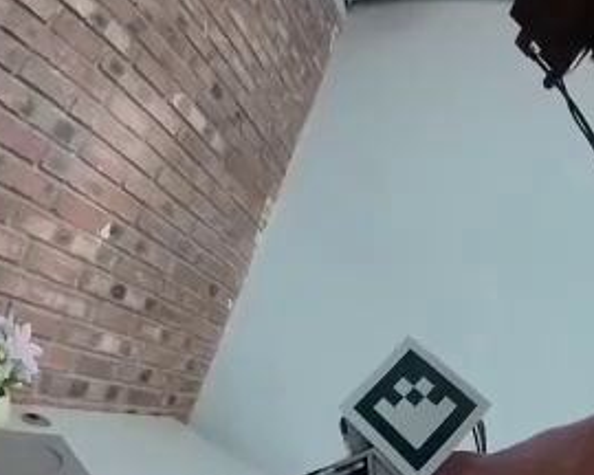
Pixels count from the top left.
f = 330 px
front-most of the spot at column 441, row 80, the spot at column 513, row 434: The spot at column 513, row 434.
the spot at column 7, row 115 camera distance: 43.0 centimetres.
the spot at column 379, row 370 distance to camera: 19.3 centimetres.
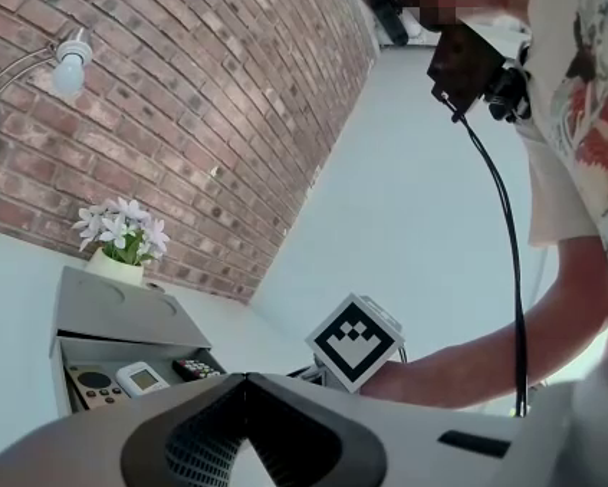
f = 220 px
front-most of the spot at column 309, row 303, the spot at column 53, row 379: The spot at column 53, row 379.
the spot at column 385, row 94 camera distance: 121.3 centimetres.
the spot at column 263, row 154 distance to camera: 79.4 centimetres.
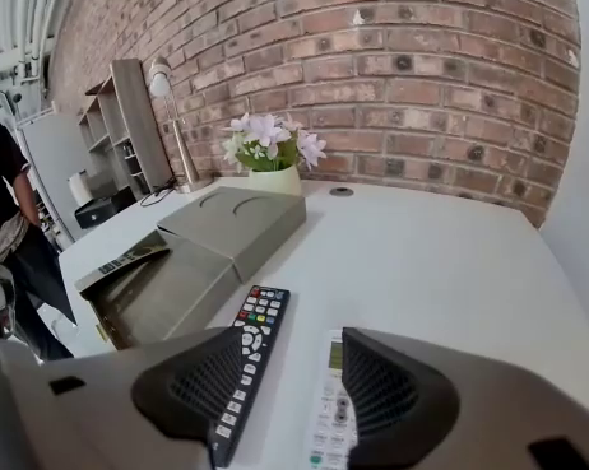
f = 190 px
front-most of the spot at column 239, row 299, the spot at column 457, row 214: The spot at column 239, row 299.
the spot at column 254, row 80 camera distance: 44.5 centimetres.
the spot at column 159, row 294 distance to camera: 24.4 centimetres.
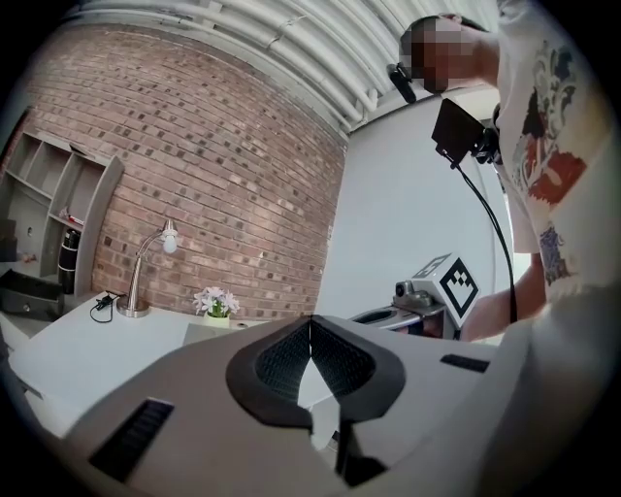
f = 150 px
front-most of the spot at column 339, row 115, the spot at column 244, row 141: The spot at column 244, row 141.
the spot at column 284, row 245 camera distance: 94.5 centimetres.
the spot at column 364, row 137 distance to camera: 128.2 centimetres.
